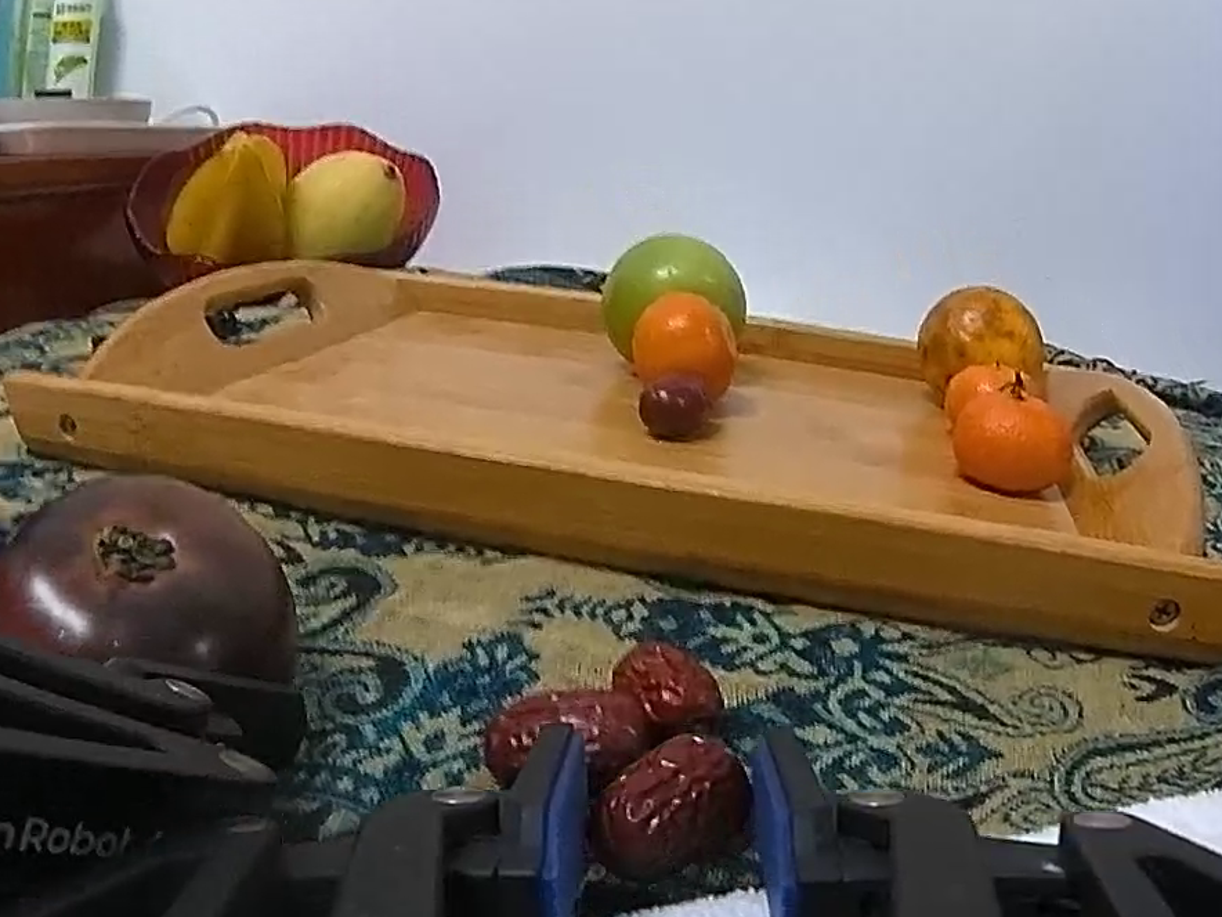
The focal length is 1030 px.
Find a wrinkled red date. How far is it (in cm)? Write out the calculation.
Pixel: (678, 805)
Opposite edges: (646, 754), (687, 863)
Size in pixels = sqrt((687 - 646)**2 + (863 - 754)**2) = 116 px
True size ~ 1.6 cm
Distance from the camera = focal length * true size / size in pixels = 1030 * 1.6 / 116 = 14.2 cm
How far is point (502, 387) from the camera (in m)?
0.386
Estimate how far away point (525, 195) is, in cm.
84.3
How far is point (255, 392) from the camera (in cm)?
35.9
